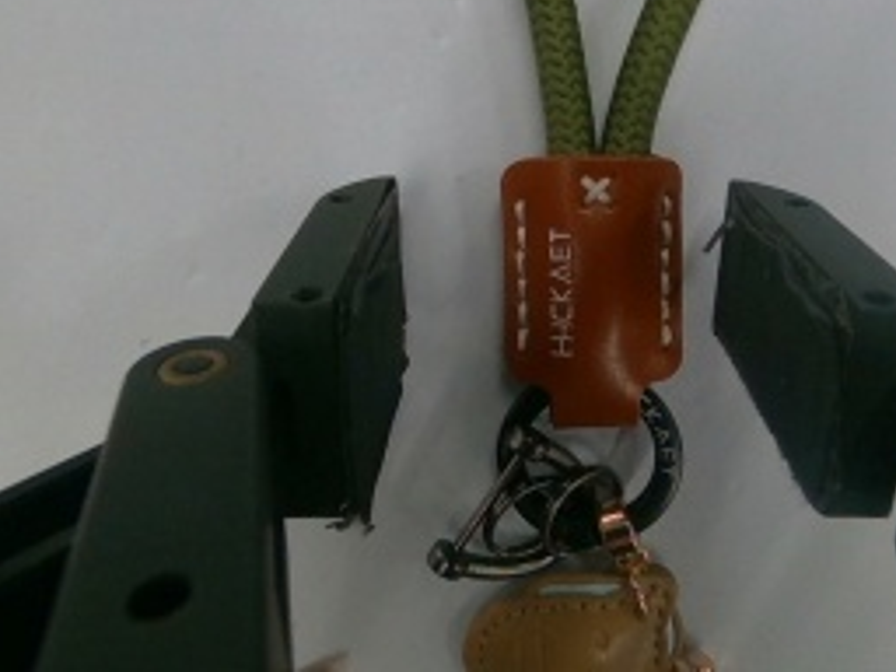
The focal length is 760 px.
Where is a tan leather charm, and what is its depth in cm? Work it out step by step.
Pixel: (593, 330)
Edges: (593, 159), (593, 425)
Size in pixels = 425 − 159 = 266 px
Actual size ≈ 3.9 cm
Depth = focal length × actual size ÷ size in pixels = 760 × 3.9 ÷ 266 = 11.1 cm
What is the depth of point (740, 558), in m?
0.127
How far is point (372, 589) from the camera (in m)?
0.123
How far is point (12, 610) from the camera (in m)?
0.062
